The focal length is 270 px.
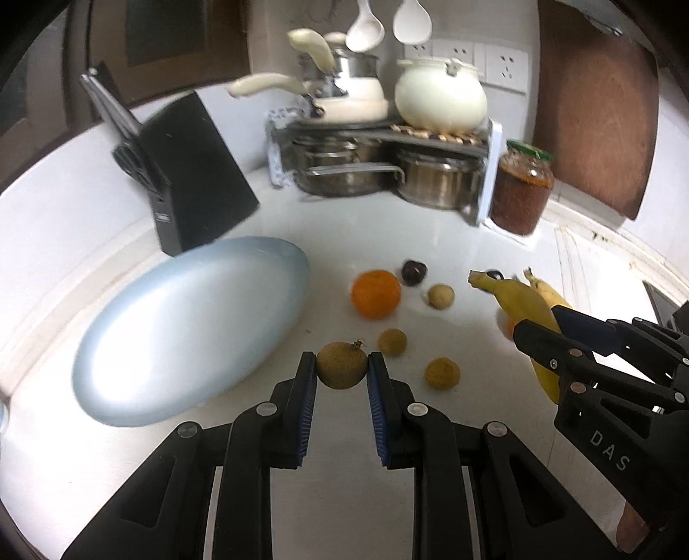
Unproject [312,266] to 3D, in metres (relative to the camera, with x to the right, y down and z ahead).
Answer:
(-0.034, -0.031, 0.315)

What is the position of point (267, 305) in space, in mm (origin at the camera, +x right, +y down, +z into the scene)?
(-75, 13, 264)

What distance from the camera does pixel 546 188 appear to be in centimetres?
28.9

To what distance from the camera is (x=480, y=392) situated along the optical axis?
0.186 meters

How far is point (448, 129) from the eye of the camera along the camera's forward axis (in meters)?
0.332

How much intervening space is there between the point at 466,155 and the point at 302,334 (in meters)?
0.361

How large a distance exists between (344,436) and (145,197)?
44.7cm

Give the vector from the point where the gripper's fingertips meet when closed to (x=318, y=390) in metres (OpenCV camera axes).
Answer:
(-0.018, 0.042, 0.069)

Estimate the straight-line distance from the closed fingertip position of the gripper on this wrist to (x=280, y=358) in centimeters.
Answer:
10.9

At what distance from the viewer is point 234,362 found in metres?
0.213

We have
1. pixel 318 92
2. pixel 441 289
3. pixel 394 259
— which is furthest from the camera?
pixel 318 92

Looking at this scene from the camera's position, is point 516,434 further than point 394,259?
No

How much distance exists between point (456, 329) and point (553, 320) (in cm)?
11.8

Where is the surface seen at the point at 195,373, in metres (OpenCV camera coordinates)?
(-0.131, 0.073, 0.205)

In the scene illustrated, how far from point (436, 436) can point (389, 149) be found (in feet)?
1.502

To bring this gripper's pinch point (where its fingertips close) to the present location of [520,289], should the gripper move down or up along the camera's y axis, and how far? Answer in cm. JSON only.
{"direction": "up", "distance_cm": 3.6}

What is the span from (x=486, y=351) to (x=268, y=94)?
0.596 meters

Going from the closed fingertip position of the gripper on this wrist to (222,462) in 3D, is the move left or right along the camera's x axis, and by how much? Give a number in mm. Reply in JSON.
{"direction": "left", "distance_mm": 35}

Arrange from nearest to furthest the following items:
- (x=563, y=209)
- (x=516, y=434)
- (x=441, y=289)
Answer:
(x=516, y=434), (x=441, y=289), (x=563, y=209)

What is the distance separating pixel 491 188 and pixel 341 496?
0.397 m

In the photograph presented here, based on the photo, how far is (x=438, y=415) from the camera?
0.231 feet

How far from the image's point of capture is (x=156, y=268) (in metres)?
0.291

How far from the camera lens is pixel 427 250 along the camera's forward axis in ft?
1.096

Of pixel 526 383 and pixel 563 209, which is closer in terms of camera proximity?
pixel 526 383

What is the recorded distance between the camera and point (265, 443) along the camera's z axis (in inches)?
2.52

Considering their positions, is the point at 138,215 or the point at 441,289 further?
the point at 138,215

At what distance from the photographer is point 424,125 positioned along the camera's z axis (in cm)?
34.5
